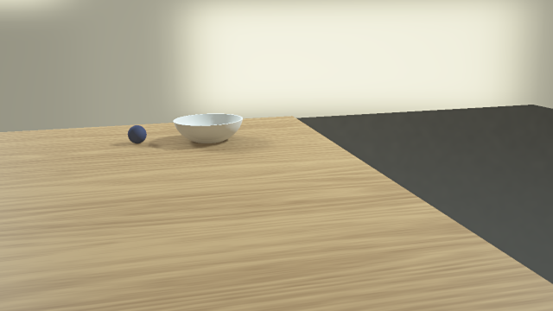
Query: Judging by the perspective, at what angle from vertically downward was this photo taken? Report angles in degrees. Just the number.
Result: 76
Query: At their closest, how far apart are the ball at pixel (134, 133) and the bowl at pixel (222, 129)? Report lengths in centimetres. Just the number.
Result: 6
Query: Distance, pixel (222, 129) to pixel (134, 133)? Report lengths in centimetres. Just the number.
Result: 19
